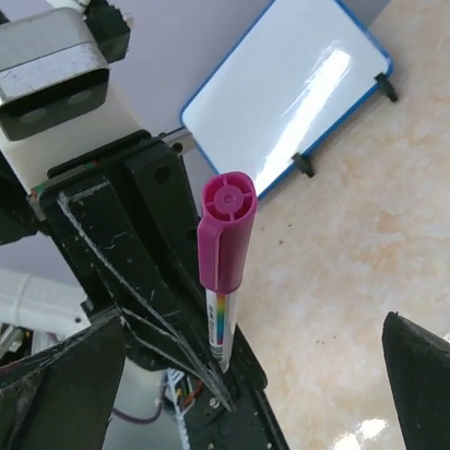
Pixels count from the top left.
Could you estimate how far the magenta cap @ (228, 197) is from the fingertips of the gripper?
The magenta cap @ (228, 197) is 6.8 centimetres away.
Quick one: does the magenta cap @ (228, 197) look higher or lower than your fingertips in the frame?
The magenta cap @ (228, 197) is higher in the frame.
